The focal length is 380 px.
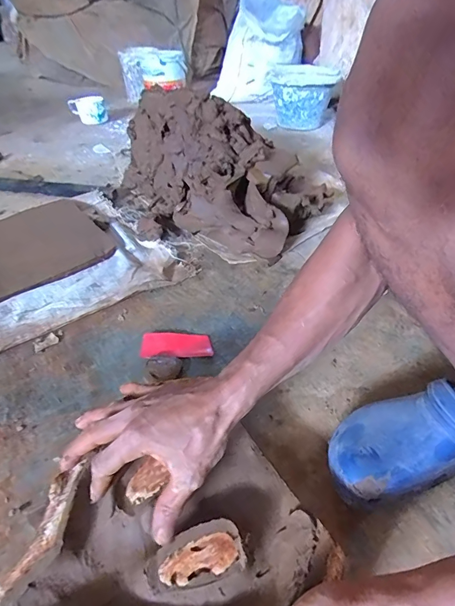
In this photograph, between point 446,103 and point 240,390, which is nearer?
point 446,103

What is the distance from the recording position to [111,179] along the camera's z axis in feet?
3.484

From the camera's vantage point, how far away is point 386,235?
0.701 ft

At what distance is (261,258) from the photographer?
2.438 feet

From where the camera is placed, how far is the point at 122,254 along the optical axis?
30.04 inches

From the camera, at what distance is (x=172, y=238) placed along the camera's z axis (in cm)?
81.3

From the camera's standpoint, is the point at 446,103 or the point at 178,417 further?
the point at 178,417

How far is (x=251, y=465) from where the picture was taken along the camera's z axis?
39.8 cm

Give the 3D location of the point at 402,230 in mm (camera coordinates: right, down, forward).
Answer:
(92, -38, 198)

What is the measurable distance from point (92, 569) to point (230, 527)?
125 mm

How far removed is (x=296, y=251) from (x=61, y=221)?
509mm

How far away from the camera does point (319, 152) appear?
1145 mm

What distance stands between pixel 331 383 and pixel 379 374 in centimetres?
7.4

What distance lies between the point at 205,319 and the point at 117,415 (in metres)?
0.290

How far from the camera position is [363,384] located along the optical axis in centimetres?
52.0

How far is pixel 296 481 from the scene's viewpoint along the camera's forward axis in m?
0.418

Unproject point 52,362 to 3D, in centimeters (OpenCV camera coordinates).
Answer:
(-25.6, 8.9, 57.1)

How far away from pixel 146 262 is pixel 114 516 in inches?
19.23

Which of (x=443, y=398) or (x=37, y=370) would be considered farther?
(x=37, y=370)

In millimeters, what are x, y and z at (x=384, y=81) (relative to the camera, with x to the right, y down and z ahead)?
(65, -91, 160)

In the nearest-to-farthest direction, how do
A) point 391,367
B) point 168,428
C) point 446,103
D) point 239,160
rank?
point 446,103 → point 168,428 → point 391,367 → point 239,160

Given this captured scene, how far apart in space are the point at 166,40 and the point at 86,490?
203.9cm

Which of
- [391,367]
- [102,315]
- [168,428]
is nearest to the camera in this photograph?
[168,428]
